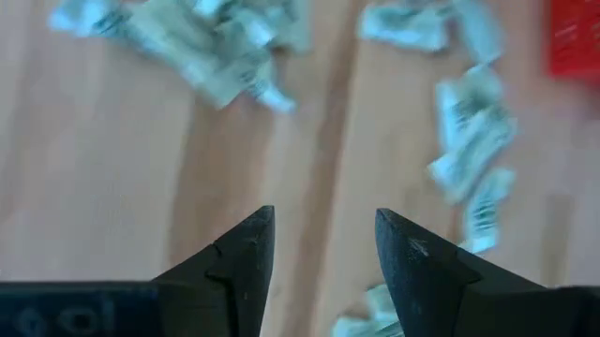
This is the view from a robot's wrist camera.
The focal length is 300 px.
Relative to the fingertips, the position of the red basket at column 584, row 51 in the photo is higher.
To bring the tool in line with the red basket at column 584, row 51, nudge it right.
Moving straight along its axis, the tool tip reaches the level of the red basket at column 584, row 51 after 13.2cm.
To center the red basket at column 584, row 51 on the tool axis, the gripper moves 18.8cm to the right and 6.3cm up.
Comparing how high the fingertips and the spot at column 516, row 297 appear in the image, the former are higher.
